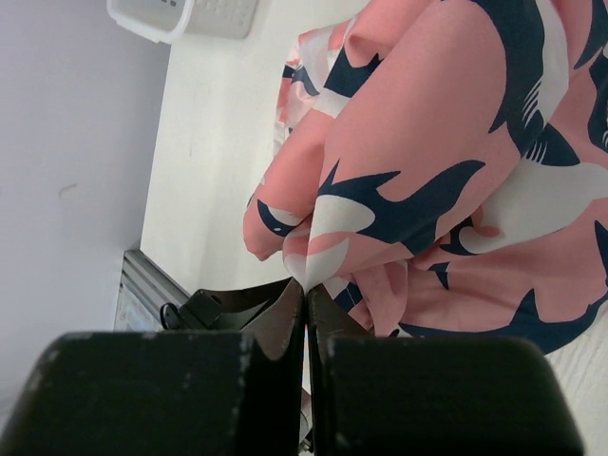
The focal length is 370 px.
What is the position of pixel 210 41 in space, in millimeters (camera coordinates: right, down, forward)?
(-143, -265, 534)

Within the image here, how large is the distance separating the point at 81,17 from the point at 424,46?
0.647m

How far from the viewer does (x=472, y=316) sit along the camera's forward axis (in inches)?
8.80

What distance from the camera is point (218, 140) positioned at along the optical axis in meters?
0.525

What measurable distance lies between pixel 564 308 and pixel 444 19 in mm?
195

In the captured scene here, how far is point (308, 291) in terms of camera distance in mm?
118

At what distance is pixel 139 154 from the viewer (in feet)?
2.267

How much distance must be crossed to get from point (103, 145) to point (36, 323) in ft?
1.122

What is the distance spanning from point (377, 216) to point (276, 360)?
9.1 cm

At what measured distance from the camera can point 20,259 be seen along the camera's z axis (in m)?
0.609

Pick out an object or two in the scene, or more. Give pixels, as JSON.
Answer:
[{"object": "pink shorts", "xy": [446, 180]}]

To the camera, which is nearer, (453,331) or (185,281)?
(453,331)

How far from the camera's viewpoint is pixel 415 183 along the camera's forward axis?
12.7 centimetres

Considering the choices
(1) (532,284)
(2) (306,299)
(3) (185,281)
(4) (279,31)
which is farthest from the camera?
(3) (185,281)

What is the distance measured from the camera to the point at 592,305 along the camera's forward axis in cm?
22.3

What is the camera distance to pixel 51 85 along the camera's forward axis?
0.563 m

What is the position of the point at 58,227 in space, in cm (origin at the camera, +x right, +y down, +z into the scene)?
(-43.3, 0.4, 63.4)

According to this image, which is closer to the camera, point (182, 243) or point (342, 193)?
point (342, 193)
